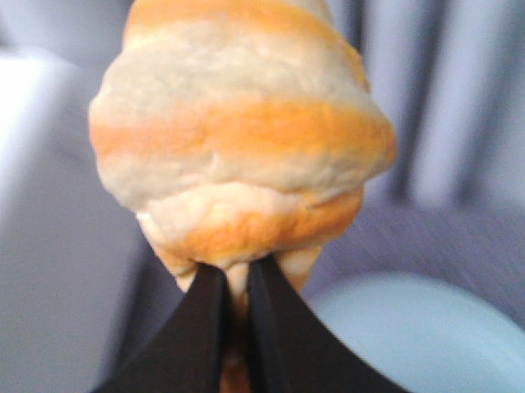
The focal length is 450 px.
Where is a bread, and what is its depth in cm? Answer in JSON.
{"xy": [239, 127], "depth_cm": 9.1}
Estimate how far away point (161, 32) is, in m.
0.105
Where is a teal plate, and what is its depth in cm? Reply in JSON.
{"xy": [428, 339], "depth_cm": 34.3}
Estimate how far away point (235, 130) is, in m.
0.091
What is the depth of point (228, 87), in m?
0.093
